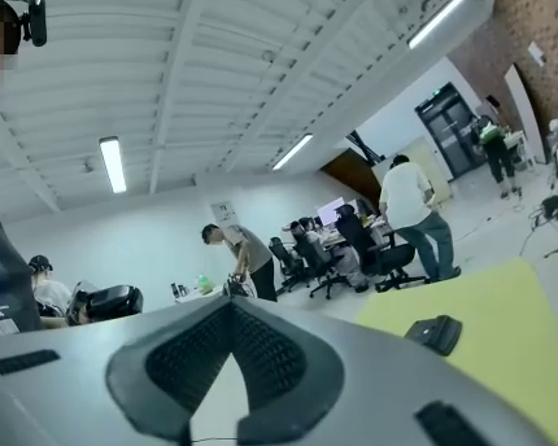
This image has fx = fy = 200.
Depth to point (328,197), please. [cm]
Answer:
It's roughly 591.0 cm from the lens.
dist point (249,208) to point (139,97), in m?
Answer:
Approximately 3.021 m.
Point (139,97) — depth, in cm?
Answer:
Roughly 142.4 cm from the viewpoint.
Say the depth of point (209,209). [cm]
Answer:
Approximately 362.0 cm.
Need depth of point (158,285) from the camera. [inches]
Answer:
Maybe 108.4 in.
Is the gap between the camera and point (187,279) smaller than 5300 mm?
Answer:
Yes
